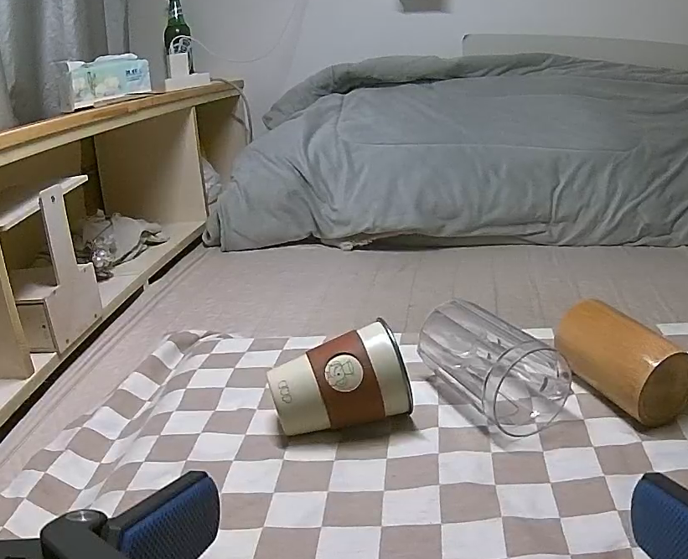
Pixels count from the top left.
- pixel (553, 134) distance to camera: 1.21m.
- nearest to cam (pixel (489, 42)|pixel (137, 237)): Pixel (137, 237).
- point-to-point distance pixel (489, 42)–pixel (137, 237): 0.95m.
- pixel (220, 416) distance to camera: 0.54m.
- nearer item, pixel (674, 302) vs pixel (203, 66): Pixel (674, 302).
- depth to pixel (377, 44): 1.49m.
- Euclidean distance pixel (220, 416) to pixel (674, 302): 0.70m.
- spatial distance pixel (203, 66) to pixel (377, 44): 0.45m.
